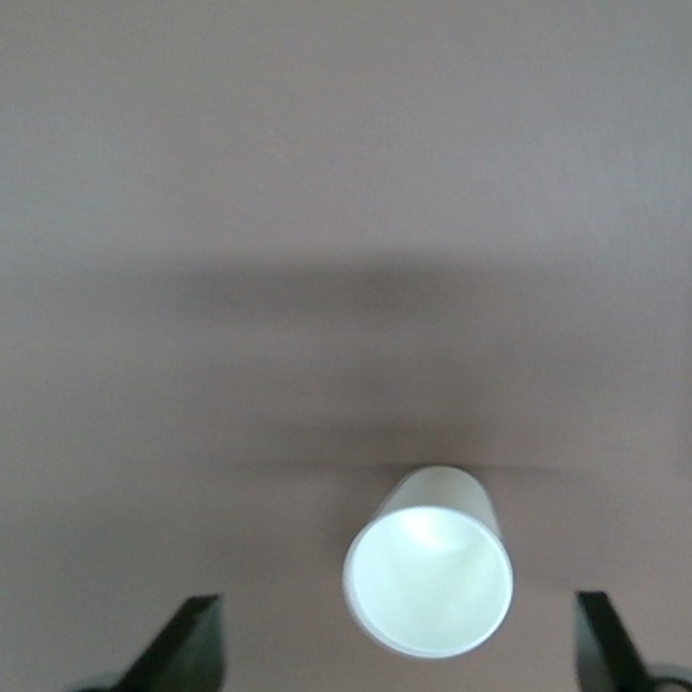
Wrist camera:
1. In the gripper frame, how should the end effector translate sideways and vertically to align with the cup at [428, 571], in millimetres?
6 mm to the right, then 66 mm down
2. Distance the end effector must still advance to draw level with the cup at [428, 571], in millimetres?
171 mm
